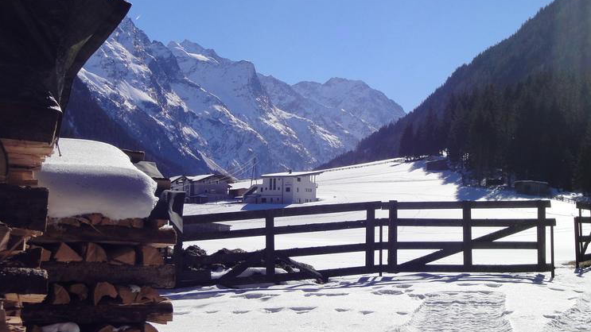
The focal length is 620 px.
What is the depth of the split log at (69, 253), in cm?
516.8
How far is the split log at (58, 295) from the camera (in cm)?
518.4
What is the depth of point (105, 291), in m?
5.30
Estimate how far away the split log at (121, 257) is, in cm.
539.5
